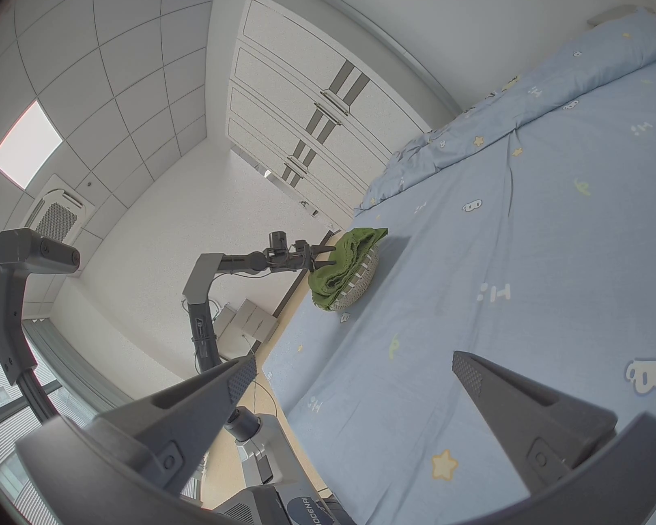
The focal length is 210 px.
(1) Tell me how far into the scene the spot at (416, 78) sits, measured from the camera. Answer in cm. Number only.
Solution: 105.7
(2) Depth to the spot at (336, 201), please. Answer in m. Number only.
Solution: 2.085
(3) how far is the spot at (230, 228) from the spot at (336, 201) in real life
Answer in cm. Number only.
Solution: 200.0
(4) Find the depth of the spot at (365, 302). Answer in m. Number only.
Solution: 0.542
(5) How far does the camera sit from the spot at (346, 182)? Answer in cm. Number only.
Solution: 176.7
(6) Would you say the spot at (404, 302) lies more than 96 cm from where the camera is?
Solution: no
